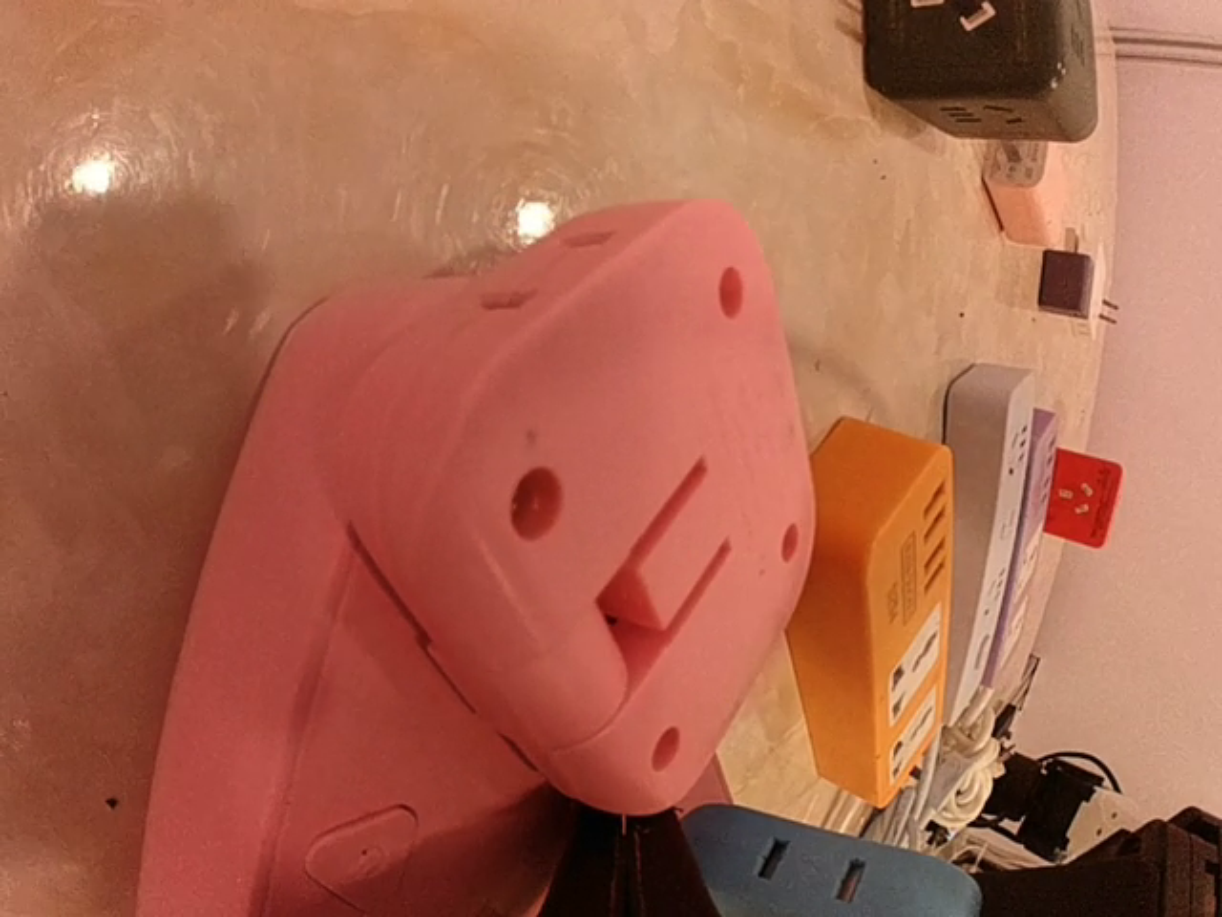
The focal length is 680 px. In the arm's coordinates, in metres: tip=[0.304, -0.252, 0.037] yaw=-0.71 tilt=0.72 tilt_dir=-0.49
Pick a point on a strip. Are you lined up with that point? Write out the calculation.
Strip: pixel (228, 763)
Where the gripper would land if lowered straight down: (491, 686)
Gap right in the picture ≈ -0.049 m
Gap up in the picture ≈ 0.031 m (measured parallel to the ground, though from here the point appears below the landing spot)
Picture right, in the arm's axes = (cos(yaw), sin(yaw)) = (cos(-0.71), sin(-0.71)) = (0.758, -0.652)
Picture up, in the arm's axes = (-sin(yaw), cos(yaw)) = (0.652, 0.758)
Move = gap right * picture right + gap up * picture up = -0.049 * (0.758, -0.652) + 0.031 * (0.652, 0.758) = (-0.017, 0.055) m
New position = tip + move = (0.304, -0.252) + (-0.017, 0.055) = (0.287, -0.197) m
Length of the move = sqrt((-0.017)^2 + 0.055^2) = 0.058 m
Lined up (within 0.02 m)? 0.058 >= 0.02, so no
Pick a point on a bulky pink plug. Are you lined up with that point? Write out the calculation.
Bulky pink plug: pixel (573, 480)
Where the gripper would land if lowered straight down: (491, 686)
Gap right in the picture ≈ -0.015 m (measured parallel to the ground, though from here the point appears right of the landing spot)
Gap up in the picture ≈ 0.058 m
Picture right, in the arm's axes = (cos(yaw), sin(yaw)) = (cos(-0.71), sin(-0.71)) = (0.758, -0.652)
Picture up, in the arm's axes = (-sin(yaw), cos(yaw)) = (0.652, 0.758)
Move = gap right * picture right + gap up * picture up = -0.015 * (0.758, -0.652) + 0.058 * (0.652, 0.758) = (0.026, 0.054) m
New position = tip + move = (0.304, -0.252) + (0.026, 0.054) = (0.330, -0.198) m
Length of the move = sqrt(0.026^2 + 0.054^2) = 0.060 m
Lined up (within 0.02 m)? 0.060 >= 0.02, so no
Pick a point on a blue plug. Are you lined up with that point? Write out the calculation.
Blue plug: pixel (821, 877)
Where the gripper would land if lowered straight down: (491, 686)
Gap right in the picture ≈ 0.014 m
Gap up in the picture ≈ -0.009 m
Picture right, in the arm's axes = (cos(yaw), sin(yaw)) = (cos(-0.71), sin(-0.71)) = (0.758, -0.652)
Picture up, in the arm's axes = (-sin(yaw), cos(yaw)) = (0.652, 0.758)
Move = gap right * picture right + gap up * picture up = 0.014 * (0.758, -0.652) + (-0.009) * (0.652, 0.758) = (0.005, -0.016) m
New position = tip + move = (0.304, -0.252) + (0.005, -0.016) = (0.309, -0.268) m
Length of the move = sqrt(0.005^2 + (-0.016)^2) = 0.017 m
Lined up (within 0.02 m)? 0.017 < 0.02, so yes
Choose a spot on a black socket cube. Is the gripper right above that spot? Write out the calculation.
Black socket cube: pixel (978, 58)
Where the gripper would land if lowered straight down: (491, 686)
Gap right in the picture ≈ 0.125 m
Gap up in the picture ≈ 0.131 m
Picture right, in the arm's axes = (cos(yaw), sin(yaw)) = (cos(-0.71), sin(-0.71)) = (0.758, -0.652)
Picture up, in the arm's axes = (-sin(yaw), cos(yaw)) = (0.652, 0.758)
Move = gap right * picture right + gap up * picture up = 0.125 * (0.758, -0.652) + 0.131 * (0.652, 0.758) = (0.180, 0.018) m
New position = tip + move = (0.304, -0.252) + (0.180, 0.018) = (0.484, -0.234) m
Length of the move = sqrt(0.180^2 + 0.018^2) = 0.181 m
Lined up (within 0.02 m)? 0.181 >= 0.02, so no
